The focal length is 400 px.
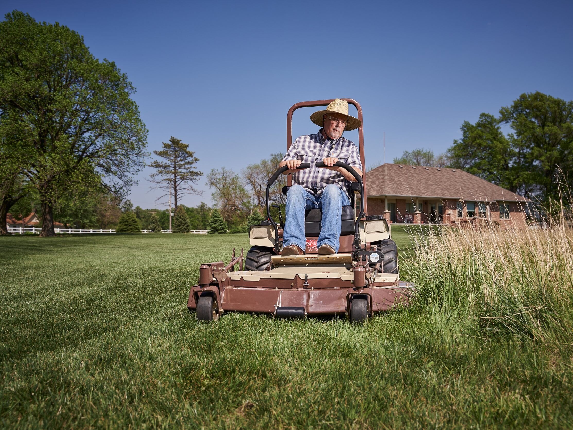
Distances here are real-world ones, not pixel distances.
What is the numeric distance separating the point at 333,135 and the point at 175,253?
430 inches

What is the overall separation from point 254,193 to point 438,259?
47854 mm

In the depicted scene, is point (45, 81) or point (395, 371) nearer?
point (395, 371)

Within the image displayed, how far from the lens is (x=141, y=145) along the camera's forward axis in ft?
90.2

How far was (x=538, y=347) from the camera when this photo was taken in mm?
2518

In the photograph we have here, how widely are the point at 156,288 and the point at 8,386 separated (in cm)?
391

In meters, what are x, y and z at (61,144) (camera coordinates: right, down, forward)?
(-13.17, -4.13, 23.59)

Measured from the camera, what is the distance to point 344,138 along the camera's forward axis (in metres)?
4.93

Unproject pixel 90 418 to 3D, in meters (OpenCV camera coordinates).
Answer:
(-0.88, 0.92, 1.82)

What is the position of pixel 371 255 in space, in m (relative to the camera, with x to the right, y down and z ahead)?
(0.83, 0.39, 3.93)

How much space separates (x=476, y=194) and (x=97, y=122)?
3379cm

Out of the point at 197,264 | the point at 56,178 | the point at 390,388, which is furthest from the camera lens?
the point at 56,178

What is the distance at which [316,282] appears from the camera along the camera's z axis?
352cm

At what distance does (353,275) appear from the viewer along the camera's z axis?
3.38 m

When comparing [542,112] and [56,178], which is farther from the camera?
[542,112]

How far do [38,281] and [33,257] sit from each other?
5196 mm

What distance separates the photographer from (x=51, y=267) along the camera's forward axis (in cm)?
887

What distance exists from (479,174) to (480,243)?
48426 millimetres

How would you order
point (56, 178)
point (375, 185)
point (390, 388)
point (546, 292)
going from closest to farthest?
1. point (390, 388)
2. point (546, 292)
3. point (56, 178)
4. point (375, 185)

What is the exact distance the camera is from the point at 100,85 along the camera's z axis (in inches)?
1012

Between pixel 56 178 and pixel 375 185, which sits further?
pixel 375 185

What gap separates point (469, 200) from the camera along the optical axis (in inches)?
1575

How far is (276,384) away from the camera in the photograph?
219 cm
